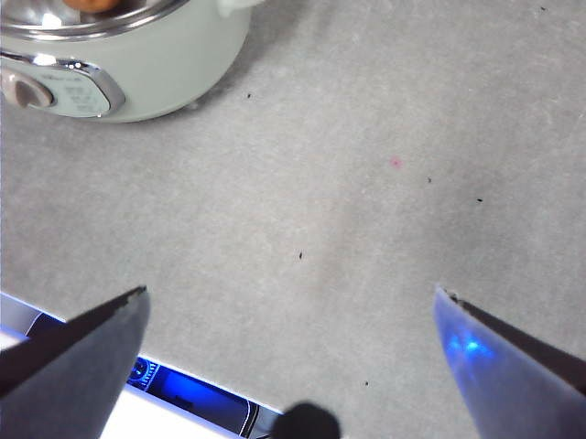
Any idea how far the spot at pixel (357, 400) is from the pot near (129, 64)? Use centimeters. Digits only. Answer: 29.1
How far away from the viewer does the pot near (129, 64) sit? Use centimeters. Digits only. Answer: 29.3
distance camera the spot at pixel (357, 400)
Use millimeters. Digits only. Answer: 75
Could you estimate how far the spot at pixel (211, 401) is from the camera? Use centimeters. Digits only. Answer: 5.3
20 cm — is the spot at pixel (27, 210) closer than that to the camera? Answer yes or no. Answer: No.
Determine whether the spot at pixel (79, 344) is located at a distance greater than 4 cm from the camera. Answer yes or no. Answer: Yes.
